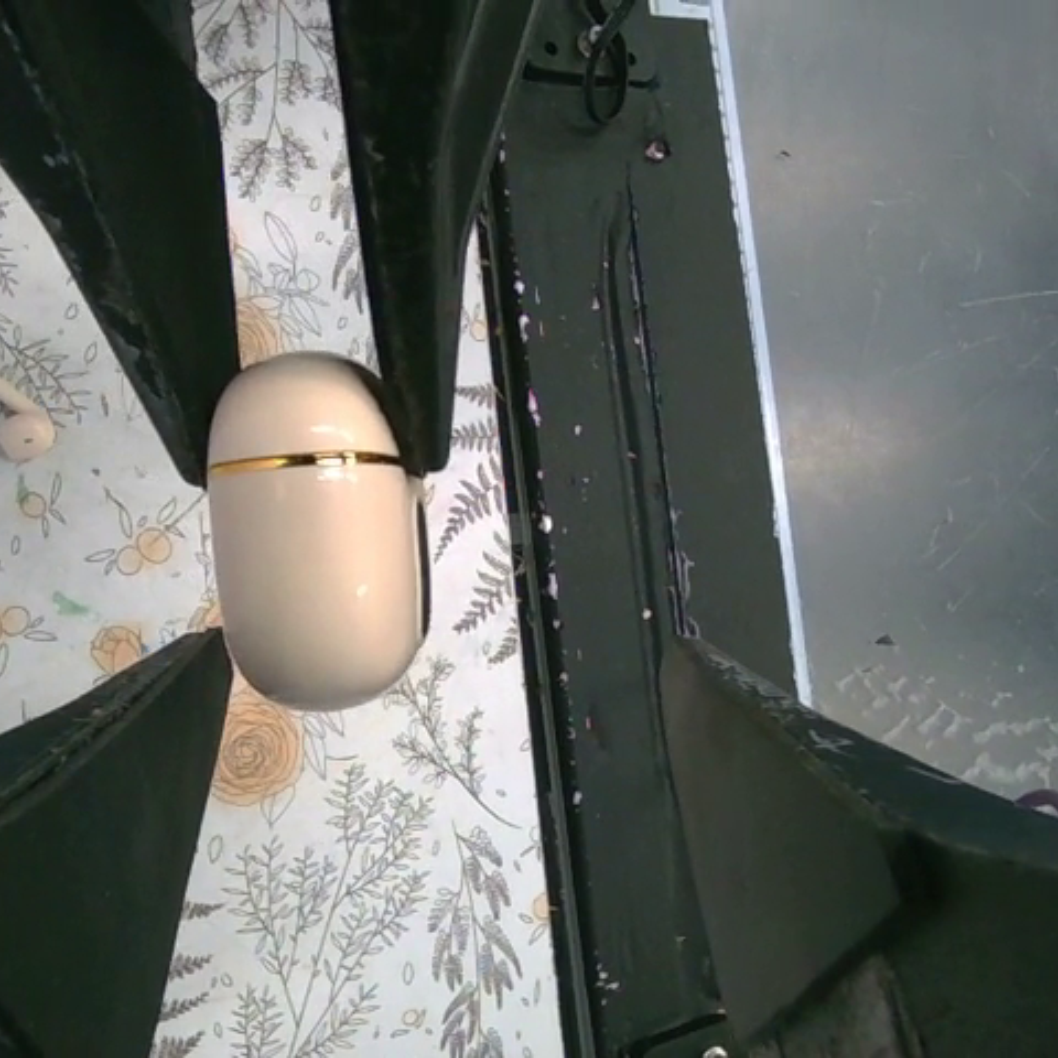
Input: Length of the cream charging case (millimeters)? Format: JSON
Output: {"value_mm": 41}
Input: Would the cream charging case make it through a 10 millimetres-wide passage? Format: JSON
Output: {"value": false}
